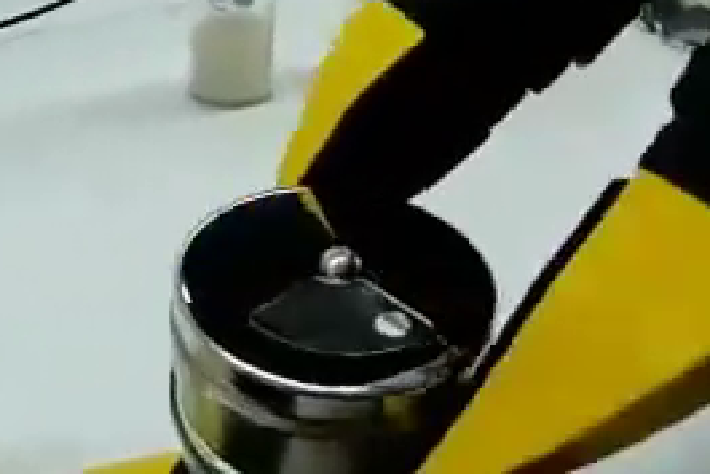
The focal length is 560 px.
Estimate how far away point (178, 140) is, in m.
0.29
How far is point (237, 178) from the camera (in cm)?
26.5
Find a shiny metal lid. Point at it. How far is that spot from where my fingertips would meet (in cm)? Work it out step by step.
Where the fingertips would meet: at (305, 429), depth ≈ 12.4 cm
Shiny metal lid: at (330, 338), depth ≈ 6.5 cm
Ahead = object depth − fingertip depth = 6.5 − 12.4 = -5.9 cm
Right of the fingertips ≈ 0.4 cm
Down from the fingertips ≈ -3.6 cm
Distance = √(ahead² + right² + down²) = √((-5.9)² + 0.4² + (-3.6)²) = 6.9 cm
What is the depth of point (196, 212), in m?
0.24
